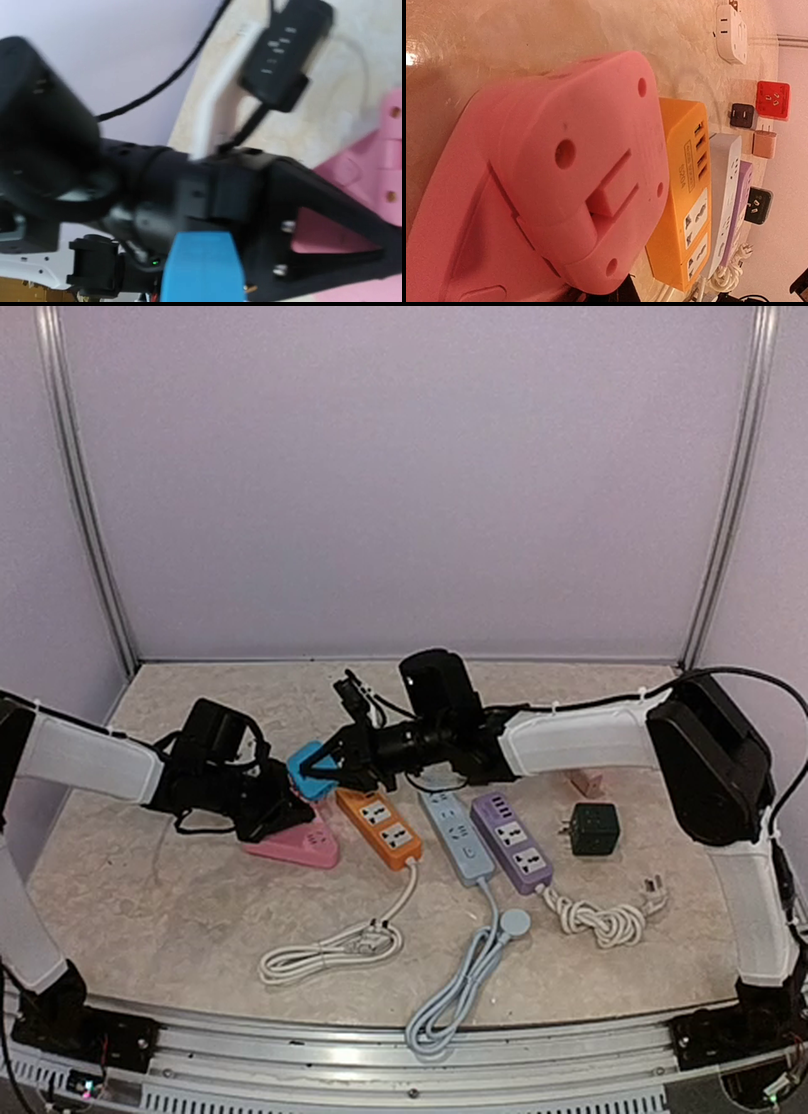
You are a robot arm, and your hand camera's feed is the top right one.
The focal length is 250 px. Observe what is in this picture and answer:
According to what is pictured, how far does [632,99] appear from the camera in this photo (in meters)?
0.064

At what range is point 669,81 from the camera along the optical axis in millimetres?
142

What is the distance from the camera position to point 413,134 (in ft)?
0.191

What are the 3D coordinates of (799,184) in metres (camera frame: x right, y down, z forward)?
(0.575, 0.101, 0.583)

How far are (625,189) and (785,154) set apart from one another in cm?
77.3

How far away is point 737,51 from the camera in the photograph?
0.641 feet

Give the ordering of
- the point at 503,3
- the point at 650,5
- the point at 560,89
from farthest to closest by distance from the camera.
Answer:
1. the point at 650,5
2. the point at 503,3
3. the point at 560,89

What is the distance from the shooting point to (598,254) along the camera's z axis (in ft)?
0.201

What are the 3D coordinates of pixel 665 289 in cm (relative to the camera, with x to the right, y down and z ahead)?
(5.7, 13.8, 21.7)

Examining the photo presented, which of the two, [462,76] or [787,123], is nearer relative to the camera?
[462,76]

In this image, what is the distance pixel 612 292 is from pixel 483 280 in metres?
0.040

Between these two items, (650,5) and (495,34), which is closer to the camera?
(495,34)

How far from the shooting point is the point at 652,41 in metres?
0.124

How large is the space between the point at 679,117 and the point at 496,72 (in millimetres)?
81

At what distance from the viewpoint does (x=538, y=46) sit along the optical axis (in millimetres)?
81

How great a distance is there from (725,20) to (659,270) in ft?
0.690

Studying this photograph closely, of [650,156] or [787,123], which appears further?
[787,123]

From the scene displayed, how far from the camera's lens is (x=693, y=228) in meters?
0.144

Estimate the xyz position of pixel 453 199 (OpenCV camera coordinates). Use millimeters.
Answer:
(-34, 11, 47)

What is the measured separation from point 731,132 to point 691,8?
0.493 feet

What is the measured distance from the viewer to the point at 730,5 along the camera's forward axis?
0.585ft

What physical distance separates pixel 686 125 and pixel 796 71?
780 millimetres

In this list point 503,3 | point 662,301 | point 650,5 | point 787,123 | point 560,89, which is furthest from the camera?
point 787,123
